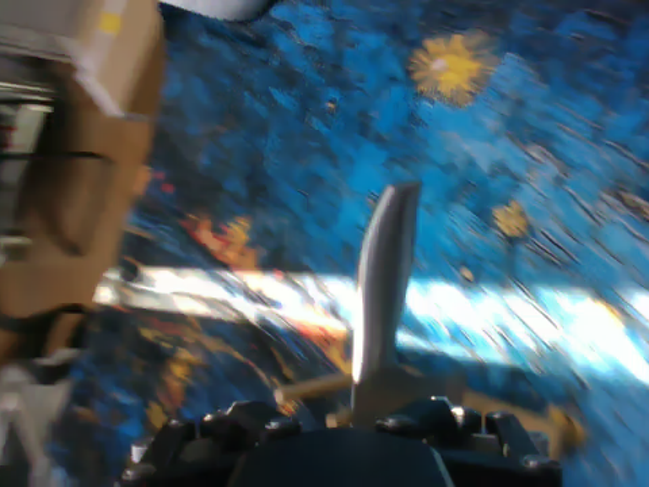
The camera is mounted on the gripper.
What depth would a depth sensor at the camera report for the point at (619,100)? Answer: 0.4 m
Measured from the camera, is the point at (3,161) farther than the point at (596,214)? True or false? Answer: true
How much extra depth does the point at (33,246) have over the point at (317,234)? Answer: 1.7 m
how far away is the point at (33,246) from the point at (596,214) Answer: 2.2 m
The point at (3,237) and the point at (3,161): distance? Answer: 0.3 m
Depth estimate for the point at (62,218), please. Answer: 2.1 m
